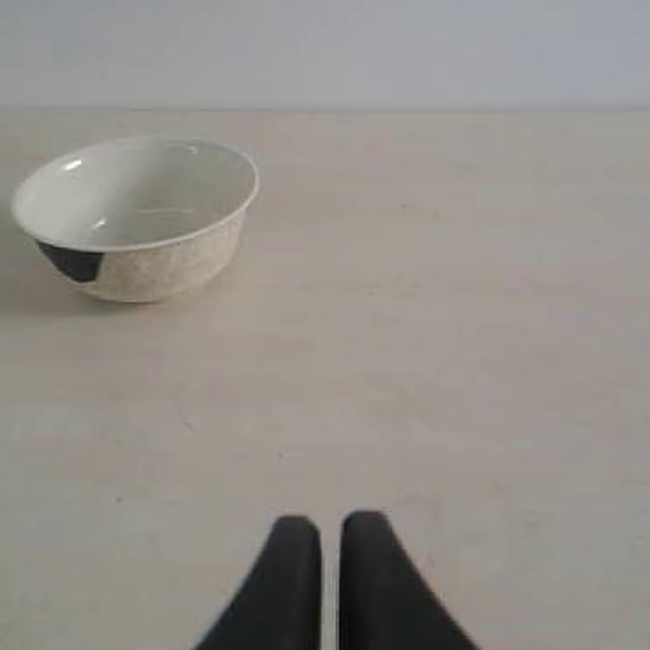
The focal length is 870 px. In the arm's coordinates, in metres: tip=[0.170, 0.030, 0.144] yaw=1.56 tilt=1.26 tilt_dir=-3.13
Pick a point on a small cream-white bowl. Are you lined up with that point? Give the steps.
Small cream-white bowl: pixel (135, 216)
Where the gripper would land, going straight down: below the image
Error right in the image ≈ -0.119 m
Error up in the image ≈ 0.367 m
Image right, in the arm's axes = (cos(yaw), sin(yaw)) = (cos(1.56), sin(1.56)) = (0.011, 1.000)
Image up, in the arm's axes = (-sin(yaw), cos(yaw)) = (-1.000, 0.011)
Move = error right × image right + error up × image up = -0.119 × (0.011, 1.000) + 0.367 × (-1.000, 0.011) = (-0.368, -0.115) m
Target = tip + move = (0.170, 0.030) + (-0.368, -0.115) = (-0.198, -0.085) m
Length of the move = √((-0.368)² + (-0.115)²) = 0.386 m
Lined up (within 0.02 m)? 0.386 ≥ 0.02, so no
